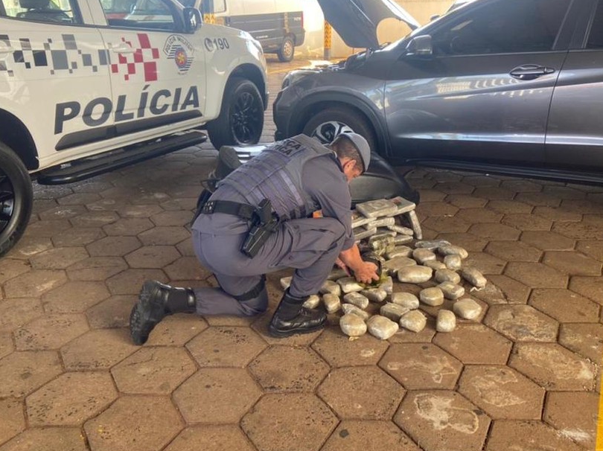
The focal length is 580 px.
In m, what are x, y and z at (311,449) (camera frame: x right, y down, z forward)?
(0.04, 0.82, 2.16)

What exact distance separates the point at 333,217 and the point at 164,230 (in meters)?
1.85

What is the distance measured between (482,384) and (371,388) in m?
0.48

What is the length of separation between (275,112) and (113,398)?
127 inches

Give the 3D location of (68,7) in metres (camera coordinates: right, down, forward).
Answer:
(-1.64, -1.54, 4.07)

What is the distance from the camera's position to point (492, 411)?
2341mm

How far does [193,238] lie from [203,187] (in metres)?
2.48

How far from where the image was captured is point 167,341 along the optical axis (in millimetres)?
2865

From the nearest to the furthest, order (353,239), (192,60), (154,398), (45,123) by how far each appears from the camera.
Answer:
(154,398) < (353,239) < (45,123) < (192,60)

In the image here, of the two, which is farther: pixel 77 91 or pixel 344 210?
pixel 77 91

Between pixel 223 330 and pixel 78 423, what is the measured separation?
32.9 inches

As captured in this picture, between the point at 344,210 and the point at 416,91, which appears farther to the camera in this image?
the point at 416,91

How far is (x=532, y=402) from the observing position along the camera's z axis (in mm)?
2386

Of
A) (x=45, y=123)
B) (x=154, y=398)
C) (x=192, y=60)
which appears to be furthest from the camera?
(x=192, y=60)

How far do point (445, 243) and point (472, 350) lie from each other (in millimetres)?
1115

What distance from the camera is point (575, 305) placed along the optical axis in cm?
313

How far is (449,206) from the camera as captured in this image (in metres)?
4.63

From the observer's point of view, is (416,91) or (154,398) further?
(416,91)

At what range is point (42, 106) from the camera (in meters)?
3.80

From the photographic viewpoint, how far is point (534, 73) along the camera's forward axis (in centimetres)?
394

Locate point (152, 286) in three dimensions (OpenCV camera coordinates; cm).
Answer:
(-71, 29, 281)

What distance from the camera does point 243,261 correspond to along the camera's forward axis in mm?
2669

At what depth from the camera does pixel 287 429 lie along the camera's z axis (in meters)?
2.27
